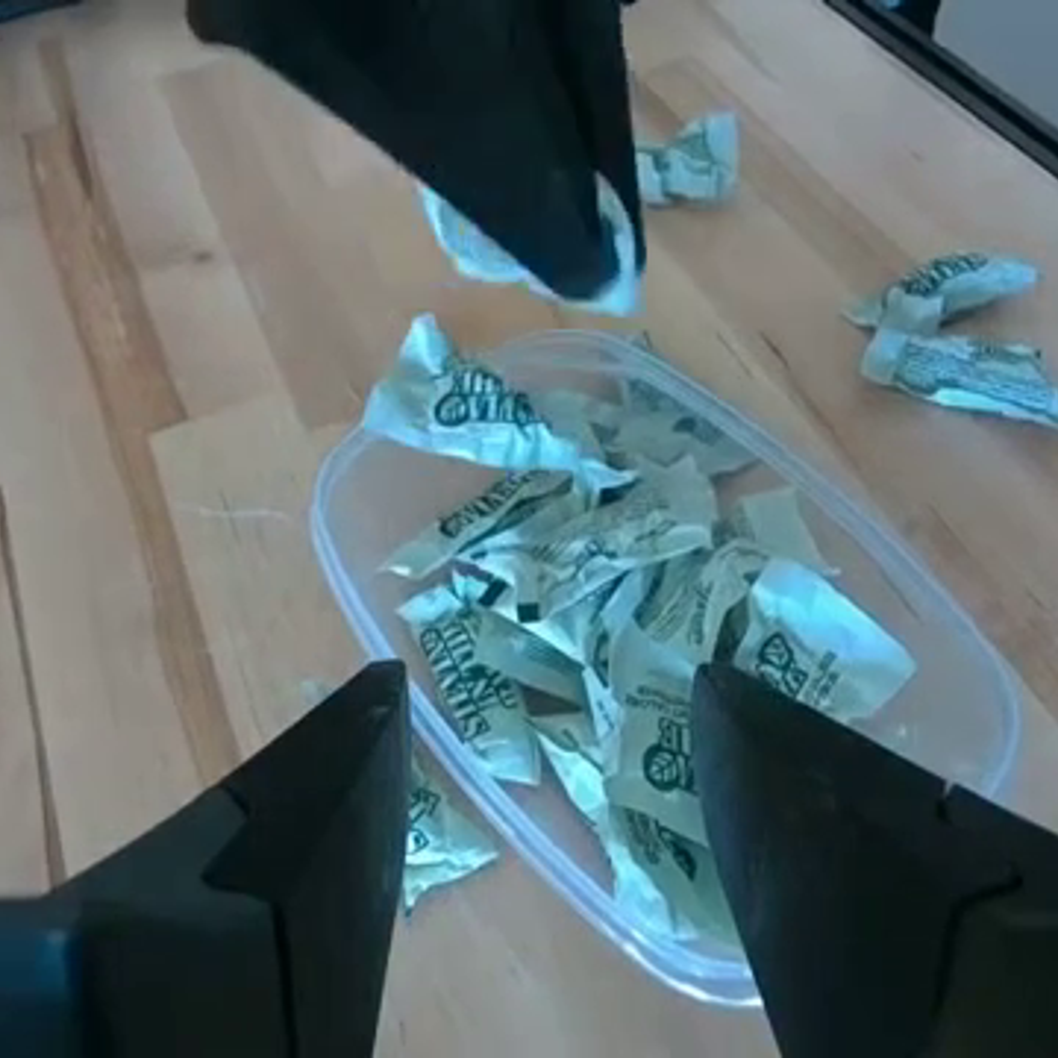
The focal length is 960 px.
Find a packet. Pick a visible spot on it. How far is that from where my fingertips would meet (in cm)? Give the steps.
Where the fingertips would meet: pixel (555, 705), depth ≈ 11.0 cm
Packet: pixel (959, 283), depth ≈ 28.6 cm
Ahead = object depth - fingertip depth = 28.6 - 11.0 = 17.6 cm
Right of the fingertips ≈ 13.9 cm
Down from the fingertips ≈ -9.6 cm
Total distance = sqrt(ahead^2 + right^2 + down^2) = sqrt(17.6^2 + 13.9^2 + (-9.6)^2) = 24.4 cm
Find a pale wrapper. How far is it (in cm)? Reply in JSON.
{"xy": [965, 371], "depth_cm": 26.7}
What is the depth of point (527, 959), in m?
0.195
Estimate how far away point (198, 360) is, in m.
0.300
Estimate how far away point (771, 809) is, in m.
0.083
